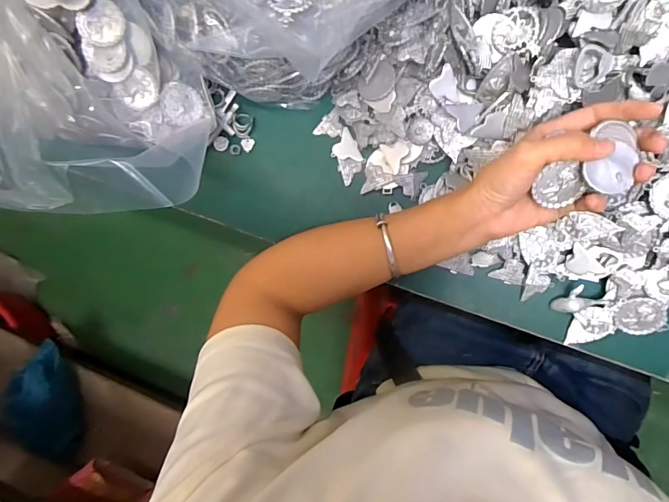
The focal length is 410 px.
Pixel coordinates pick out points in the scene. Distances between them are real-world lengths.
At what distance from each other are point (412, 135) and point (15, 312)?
4.099ft

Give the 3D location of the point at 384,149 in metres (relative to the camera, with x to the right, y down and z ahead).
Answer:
(0.048, -0.097, 0.387)

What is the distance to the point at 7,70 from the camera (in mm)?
402

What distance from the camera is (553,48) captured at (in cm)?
31.8

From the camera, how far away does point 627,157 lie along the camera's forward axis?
275 mm

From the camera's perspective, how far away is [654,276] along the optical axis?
340mm

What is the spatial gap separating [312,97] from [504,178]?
207 millimetres

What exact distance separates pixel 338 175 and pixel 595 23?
0.239 metres

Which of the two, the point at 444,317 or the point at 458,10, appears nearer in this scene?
the point at 458,10

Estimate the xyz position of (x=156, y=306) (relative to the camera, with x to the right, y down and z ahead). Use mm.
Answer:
(-568, 176, 1313)

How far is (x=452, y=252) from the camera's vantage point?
33.5cm

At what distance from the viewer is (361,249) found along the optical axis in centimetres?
34.6

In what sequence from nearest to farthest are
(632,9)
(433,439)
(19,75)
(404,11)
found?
(433,439) < (632,9) < (404,11) < (19,75)

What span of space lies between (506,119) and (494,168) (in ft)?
0.252

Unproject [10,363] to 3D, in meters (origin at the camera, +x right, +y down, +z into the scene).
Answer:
(-0.882, 0.307, 1.123)

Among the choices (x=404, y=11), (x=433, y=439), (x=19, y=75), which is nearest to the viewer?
(x=433, y=439)

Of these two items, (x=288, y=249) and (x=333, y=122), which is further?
(x=333, y=122)

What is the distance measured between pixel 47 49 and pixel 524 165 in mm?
405

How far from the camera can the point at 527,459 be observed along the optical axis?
25.3cm

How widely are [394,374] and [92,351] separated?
3.620 ft

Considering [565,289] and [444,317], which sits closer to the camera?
[565,289]

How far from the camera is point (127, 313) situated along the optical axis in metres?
1.290

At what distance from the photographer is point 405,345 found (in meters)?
0.515
